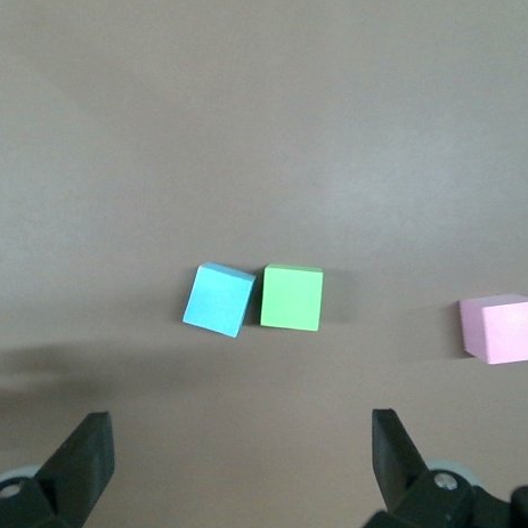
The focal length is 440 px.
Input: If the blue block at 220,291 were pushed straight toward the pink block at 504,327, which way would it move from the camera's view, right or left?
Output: right
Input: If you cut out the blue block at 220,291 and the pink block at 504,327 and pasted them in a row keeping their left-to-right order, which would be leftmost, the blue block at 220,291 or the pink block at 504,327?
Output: the blue block
